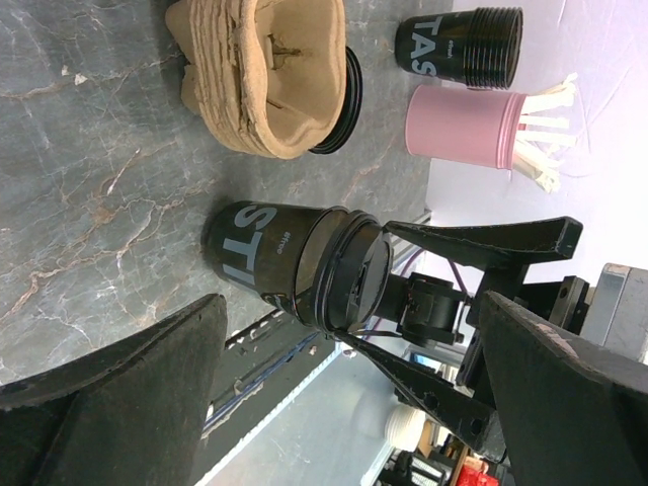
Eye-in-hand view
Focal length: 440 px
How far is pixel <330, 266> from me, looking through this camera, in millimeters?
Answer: 270mm
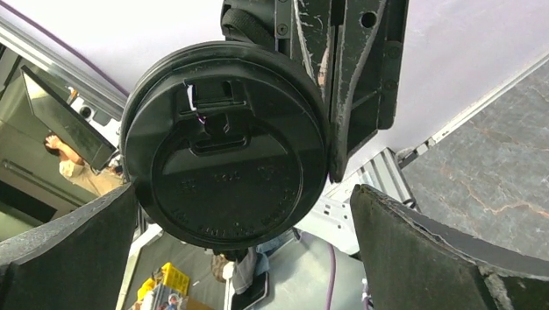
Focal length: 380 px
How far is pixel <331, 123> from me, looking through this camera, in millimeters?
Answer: 163mm
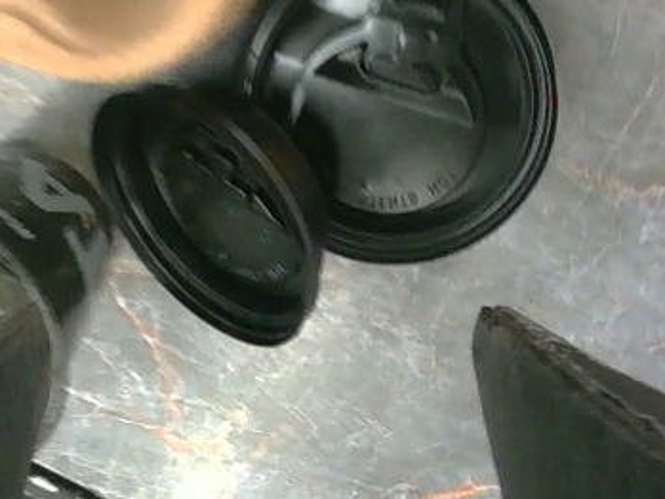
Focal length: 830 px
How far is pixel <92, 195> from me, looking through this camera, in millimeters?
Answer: 275mm
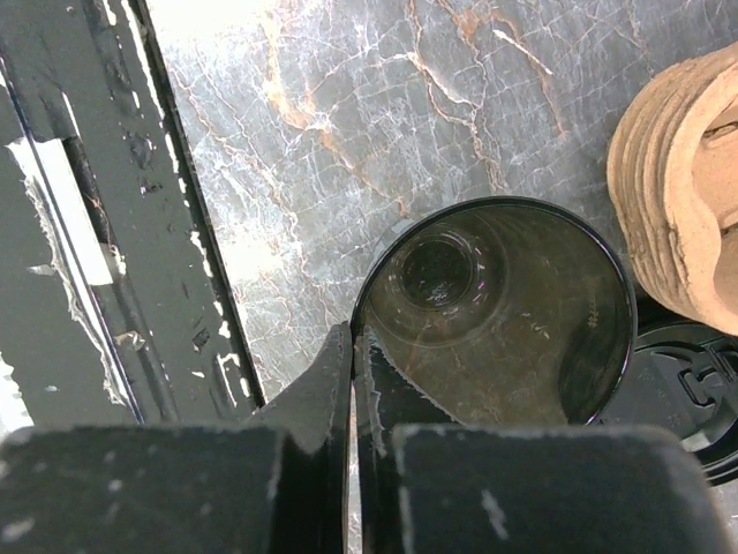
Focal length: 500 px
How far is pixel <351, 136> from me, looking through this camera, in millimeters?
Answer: 232mm
